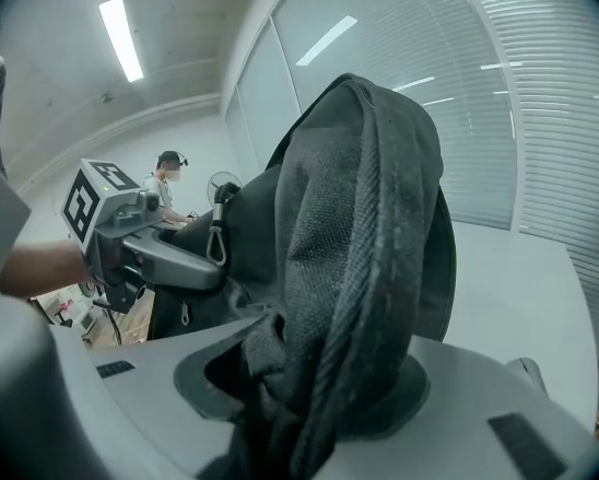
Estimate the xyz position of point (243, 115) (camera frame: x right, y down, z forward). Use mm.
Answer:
(-712, -1567, 1721)

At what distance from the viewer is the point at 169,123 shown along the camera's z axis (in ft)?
6.990

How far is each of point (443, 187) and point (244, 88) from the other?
217.0cm

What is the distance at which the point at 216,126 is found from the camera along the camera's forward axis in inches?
96.95

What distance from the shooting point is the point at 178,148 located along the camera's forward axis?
2.308 m

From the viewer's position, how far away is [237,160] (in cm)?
258.9

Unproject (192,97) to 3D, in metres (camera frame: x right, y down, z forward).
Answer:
(-1.727, -2.283, 1.873)

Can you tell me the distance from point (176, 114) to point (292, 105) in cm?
279.2

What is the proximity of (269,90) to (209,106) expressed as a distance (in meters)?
2.202

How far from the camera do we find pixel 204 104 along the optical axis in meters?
2.134

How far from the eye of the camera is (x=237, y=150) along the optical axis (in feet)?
7.932

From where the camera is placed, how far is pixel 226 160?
2652mm

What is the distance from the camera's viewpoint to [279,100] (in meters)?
1.085

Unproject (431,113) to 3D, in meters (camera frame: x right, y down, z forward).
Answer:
(0.498, -0.477, 0.426)

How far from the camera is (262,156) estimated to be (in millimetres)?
1738

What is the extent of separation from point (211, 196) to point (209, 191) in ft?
0.275
